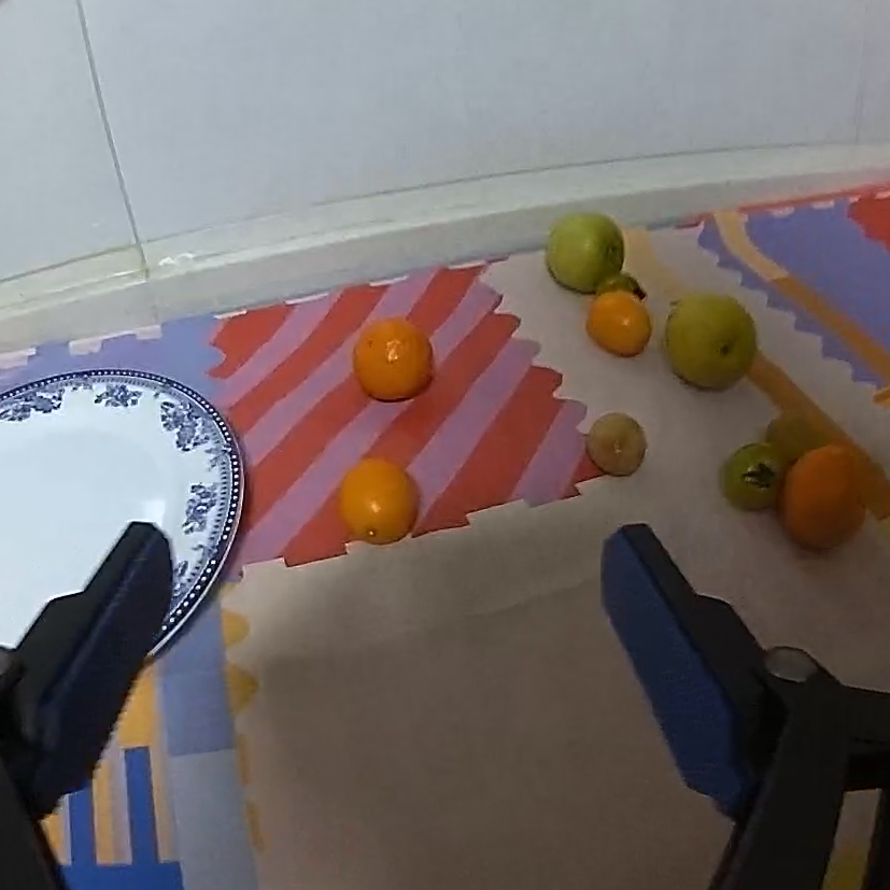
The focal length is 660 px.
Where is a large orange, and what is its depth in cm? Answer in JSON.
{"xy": [821, 507], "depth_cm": 21.3}
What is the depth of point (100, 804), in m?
0.17
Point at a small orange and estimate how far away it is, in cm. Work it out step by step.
Pixel: (379, 497)
Edge pixels: (378, 458), (378, 544)
Size in pixels = 544 - 458 = 86 px
Physical size ≈ 3.4 cm
Distance from the camera = focal length * physical size / size in pixels = 660 * 3.4 / 86 = 26.1 cm
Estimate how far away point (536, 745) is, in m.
0.19
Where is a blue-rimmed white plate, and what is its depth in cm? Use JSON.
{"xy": [2, 517], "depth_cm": 28.4}
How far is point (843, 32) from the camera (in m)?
0.40
